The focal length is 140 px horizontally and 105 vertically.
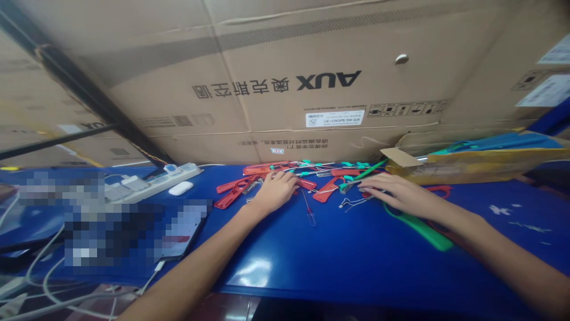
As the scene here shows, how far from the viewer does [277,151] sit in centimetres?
47.9

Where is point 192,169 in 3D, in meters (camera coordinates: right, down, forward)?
(-0.339, 0.040, 0.496)

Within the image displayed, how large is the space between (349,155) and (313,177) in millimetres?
159

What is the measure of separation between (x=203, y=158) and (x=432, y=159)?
0.70 metres

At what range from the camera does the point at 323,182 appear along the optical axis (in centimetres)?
41.9

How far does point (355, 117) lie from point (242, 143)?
34.9 centimetres

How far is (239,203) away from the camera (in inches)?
15.13

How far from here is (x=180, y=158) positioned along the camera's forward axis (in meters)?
0.57

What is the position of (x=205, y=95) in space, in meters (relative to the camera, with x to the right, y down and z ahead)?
(-0.211, -0.213, 0.356)

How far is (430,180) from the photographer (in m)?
0.37

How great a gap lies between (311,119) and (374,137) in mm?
199

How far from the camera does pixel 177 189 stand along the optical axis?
16.76 inches

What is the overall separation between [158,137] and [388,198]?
70.1cm

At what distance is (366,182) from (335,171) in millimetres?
130

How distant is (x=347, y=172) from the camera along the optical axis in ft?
1.44

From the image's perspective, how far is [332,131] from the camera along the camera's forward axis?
1.327 ft

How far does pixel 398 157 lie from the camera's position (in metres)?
0.37

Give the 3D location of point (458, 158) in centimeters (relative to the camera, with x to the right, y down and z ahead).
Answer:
(37.2, -0.7, 31.6)
